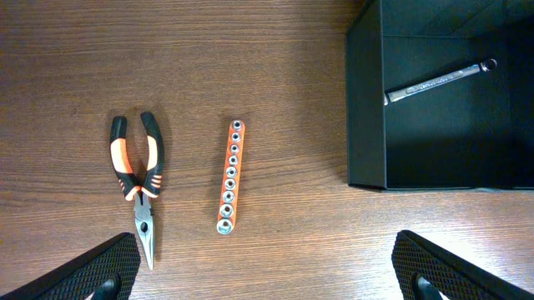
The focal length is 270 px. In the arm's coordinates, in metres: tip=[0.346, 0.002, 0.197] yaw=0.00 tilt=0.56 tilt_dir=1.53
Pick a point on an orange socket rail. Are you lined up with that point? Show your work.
Orange socket rail: pixel (229, 177)
Where the gripper would land: (261, 199)
Error right in the image ~ -0.033 m
Error up in the image ~ 0.024 m
Image right, in the arm's axes = (cos(yaw), sin(yaw)) = (cos(0.00), sin(0.00)) = (1.000, 0.000)
Image up, in the arm's axes = (-sin(yaw), cos(yaw)) = (0.000, 1.000)
Move = error right * image right + error up * image up = -0.033 * (1.000, 0.000) + 0.024 * (0.000, 1.000) = (-0.033, 0.024) m
New position = tip + move = (0.346, 0.002) + (-0.033, 0.024) = (0.313, 0.026) m
Length of the move = sqrt((-0.033)**2 + 0.024**2) = 0.041 m
Lined up (within 0.02 m)? 0.041 >= 0.02, so no
